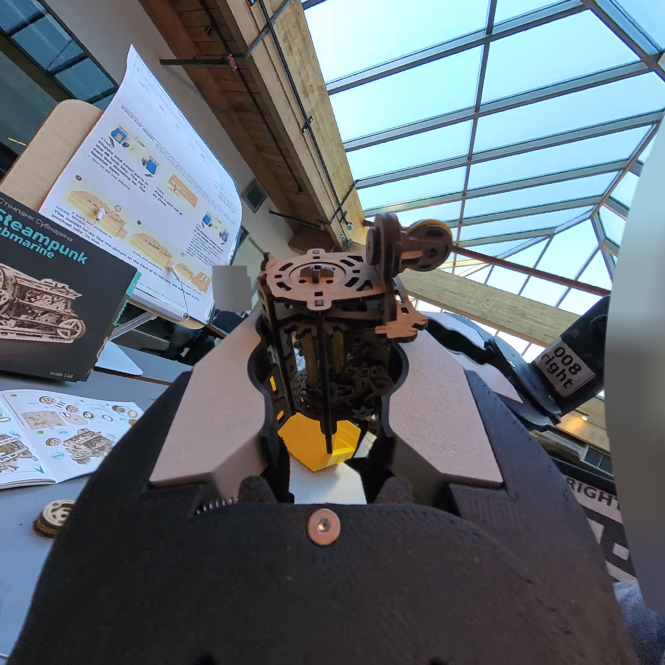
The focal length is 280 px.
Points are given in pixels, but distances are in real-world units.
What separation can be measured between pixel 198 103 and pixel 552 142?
5.060 metres

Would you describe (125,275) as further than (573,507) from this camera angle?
Yes

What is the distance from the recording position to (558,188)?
16.391 ft

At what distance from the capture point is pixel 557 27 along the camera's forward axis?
3046 mm

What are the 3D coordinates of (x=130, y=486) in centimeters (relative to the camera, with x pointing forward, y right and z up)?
(6.0, -4.4, -3.3)

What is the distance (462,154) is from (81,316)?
5663mm

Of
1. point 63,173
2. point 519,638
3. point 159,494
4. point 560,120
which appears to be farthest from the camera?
point 560,120

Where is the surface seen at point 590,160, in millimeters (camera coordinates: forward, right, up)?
(4450, 4107, 2748)

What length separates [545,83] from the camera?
11.727 feet

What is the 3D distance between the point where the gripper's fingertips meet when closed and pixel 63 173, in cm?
45.8

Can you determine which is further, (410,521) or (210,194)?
(210,194)

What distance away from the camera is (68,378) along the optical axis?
0.352m

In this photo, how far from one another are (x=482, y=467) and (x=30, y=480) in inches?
12.21

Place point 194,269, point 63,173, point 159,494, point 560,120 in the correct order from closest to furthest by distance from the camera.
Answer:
point 159,494
point 63,173
point 194,269
point 560,120

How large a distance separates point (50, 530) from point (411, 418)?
0.863 feet

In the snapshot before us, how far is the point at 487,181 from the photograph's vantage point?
196.09 inches

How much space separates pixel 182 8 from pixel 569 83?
4.646 m

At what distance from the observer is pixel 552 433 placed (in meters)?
4.554

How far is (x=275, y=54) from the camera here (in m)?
2.858

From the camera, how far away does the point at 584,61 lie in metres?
3.313

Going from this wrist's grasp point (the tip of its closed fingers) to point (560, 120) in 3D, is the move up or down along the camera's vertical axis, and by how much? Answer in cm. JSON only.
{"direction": "up", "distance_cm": 298.4}

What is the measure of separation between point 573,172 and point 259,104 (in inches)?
200.07

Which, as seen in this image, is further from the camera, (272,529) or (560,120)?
(560,120)

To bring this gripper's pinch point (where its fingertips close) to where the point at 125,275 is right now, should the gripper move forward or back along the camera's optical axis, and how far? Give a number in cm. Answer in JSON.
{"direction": "forward", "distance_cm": 23.7}

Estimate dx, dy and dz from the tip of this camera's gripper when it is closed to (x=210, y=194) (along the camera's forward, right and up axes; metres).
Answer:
(0.424, -0.251, 0.271)

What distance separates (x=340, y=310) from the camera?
110mm

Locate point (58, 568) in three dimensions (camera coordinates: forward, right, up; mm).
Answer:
(49, -48, -41)
